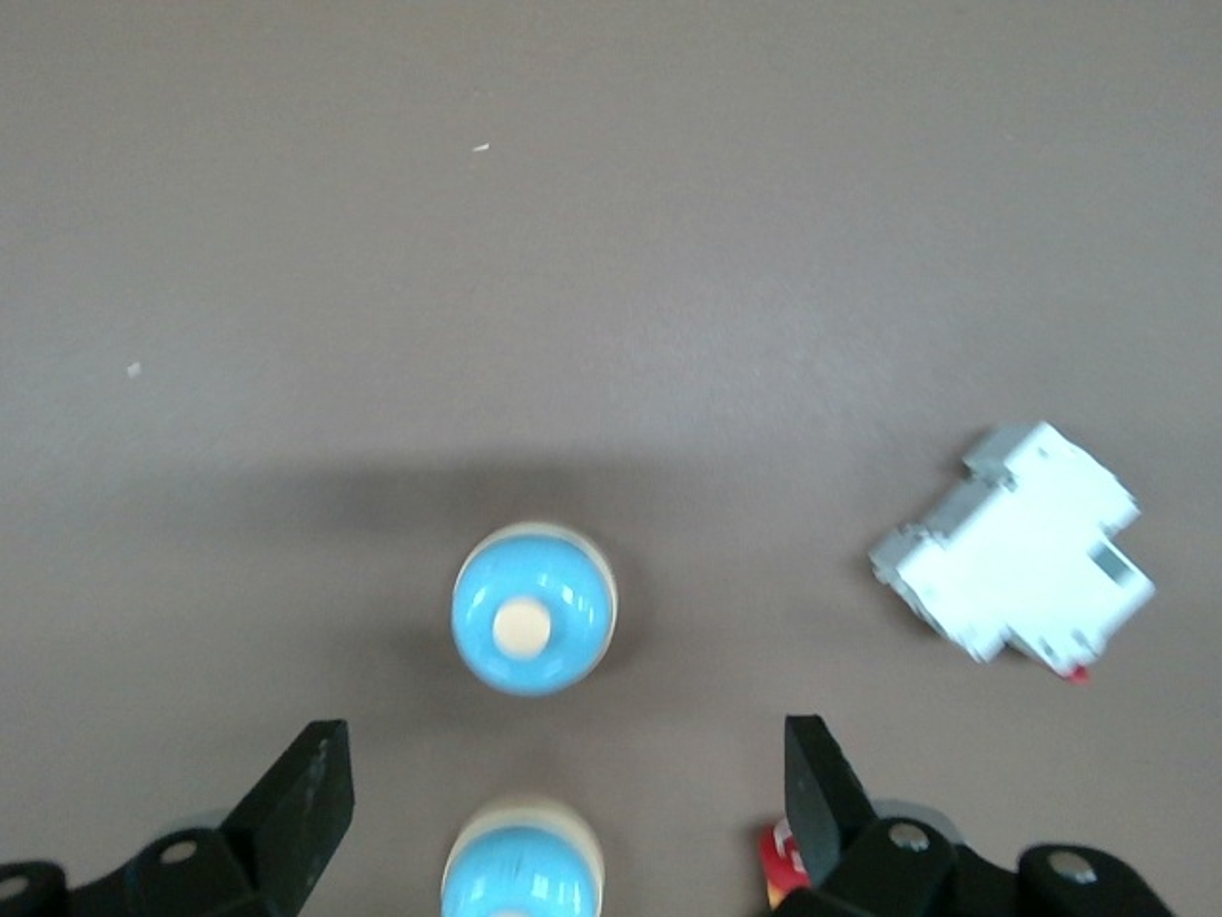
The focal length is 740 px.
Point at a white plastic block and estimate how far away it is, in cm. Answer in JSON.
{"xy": [1016, 564], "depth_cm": 24.4}
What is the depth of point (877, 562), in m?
0.27
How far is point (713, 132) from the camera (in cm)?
28.1
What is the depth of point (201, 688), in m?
0.30
